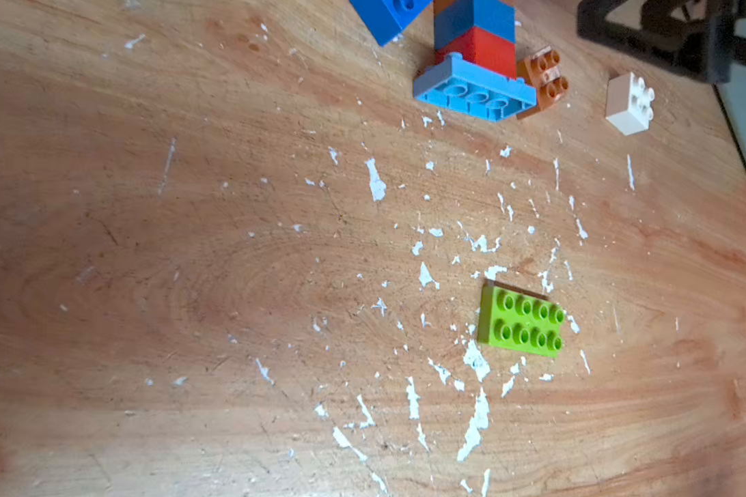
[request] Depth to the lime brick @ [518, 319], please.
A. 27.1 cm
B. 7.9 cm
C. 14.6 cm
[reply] A
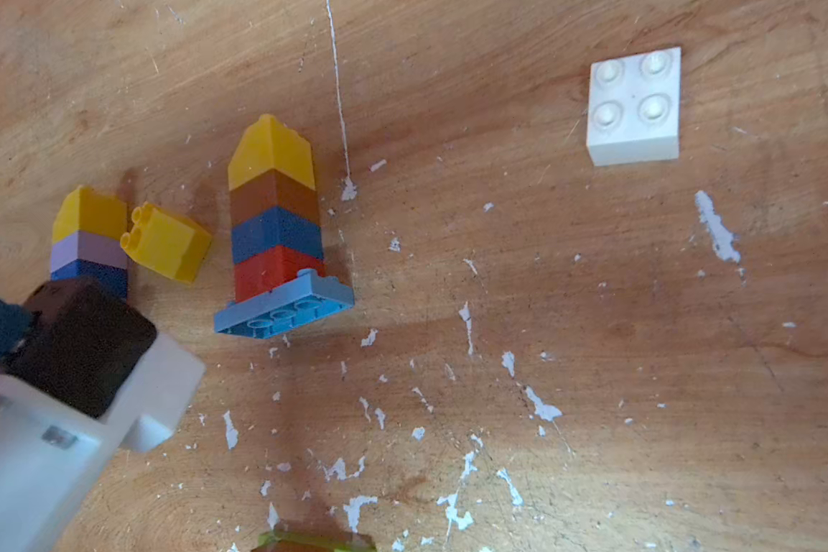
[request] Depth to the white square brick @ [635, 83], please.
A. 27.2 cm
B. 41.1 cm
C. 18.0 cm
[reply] C
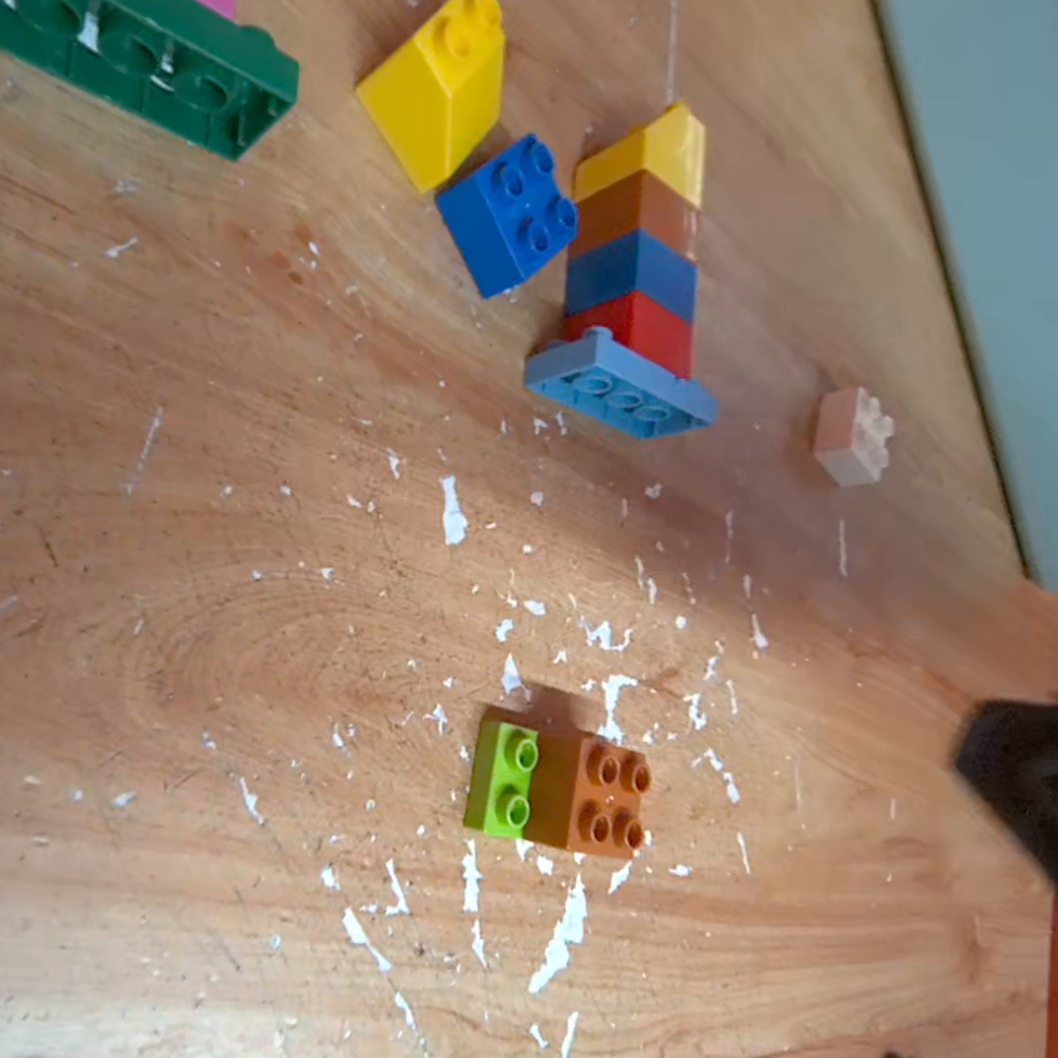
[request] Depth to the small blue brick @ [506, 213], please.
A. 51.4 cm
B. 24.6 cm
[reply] B
